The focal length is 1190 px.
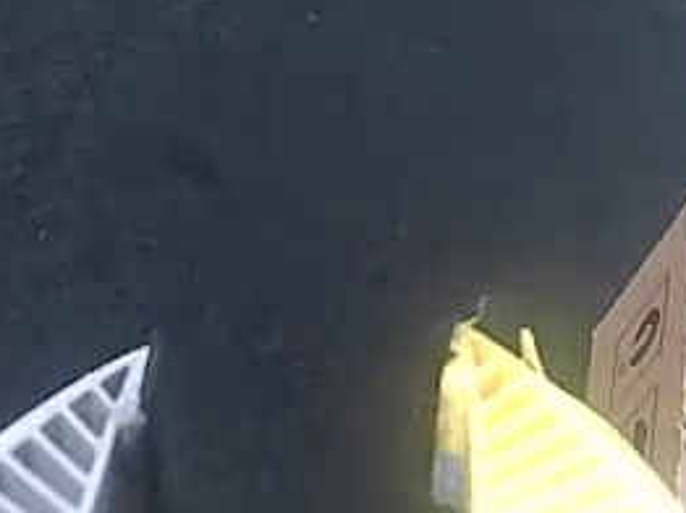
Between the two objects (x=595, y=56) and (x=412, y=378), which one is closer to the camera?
(x=412, y=378)

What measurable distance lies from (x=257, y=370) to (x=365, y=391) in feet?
0.07

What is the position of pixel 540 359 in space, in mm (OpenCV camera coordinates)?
(44, 23, 267)

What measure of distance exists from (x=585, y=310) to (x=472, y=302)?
0.03 metres

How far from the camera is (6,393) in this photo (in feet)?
0.70

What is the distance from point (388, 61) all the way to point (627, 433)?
132 mm

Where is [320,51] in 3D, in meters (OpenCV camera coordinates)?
(-0.006, -0.054, 0.309)

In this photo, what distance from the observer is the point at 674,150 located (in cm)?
33.9

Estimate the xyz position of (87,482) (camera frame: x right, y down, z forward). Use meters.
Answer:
(-0.021, 0.019, 0.101)

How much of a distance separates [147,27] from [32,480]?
0.677ft

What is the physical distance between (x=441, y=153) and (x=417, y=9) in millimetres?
58

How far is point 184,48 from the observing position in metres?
0.29

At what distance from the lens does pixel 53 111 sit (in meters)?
0.26

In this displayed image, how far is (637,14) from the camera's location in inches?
14.93

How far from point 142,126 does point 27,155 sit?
29 millimetres

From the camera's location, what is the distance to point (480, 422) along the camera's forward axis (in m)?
0.12

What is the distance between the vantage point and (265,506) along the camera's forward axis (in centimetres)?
22.0

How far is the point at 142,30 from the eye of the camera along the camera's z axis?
0.949 ft

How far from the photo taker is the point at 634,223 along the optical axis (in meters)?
0.31

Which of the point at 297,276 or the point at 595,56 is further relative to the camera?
the point at 595,56
